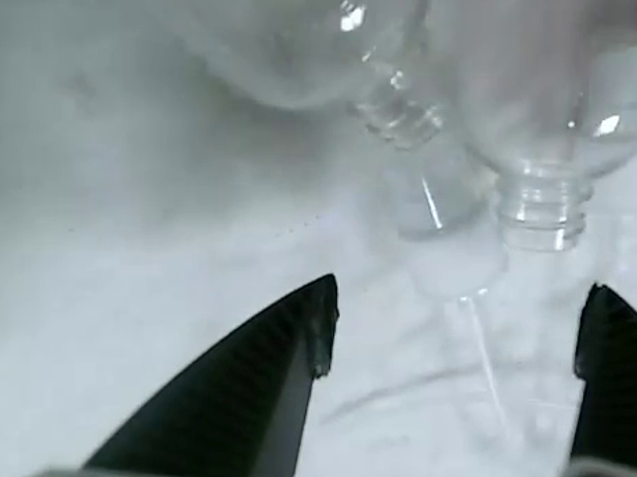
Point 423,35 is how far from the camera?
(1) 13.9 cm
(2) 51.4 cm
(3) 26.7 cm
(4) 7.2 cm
(1)
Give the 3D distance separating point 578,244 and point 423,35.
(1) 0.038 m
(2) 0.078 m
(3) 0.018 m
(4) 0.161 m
(2)
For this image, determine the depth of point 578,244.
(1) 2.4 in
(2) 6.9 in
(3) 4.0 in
(2)
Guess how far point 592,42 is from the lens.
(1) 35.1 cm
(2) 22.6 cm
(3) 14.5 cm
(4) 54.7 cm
(3)
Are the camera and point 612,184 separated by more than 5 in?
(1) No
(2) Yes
(2)
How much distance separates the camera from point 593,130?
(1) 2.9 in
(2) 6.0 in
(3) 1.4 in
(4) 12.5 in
(2)
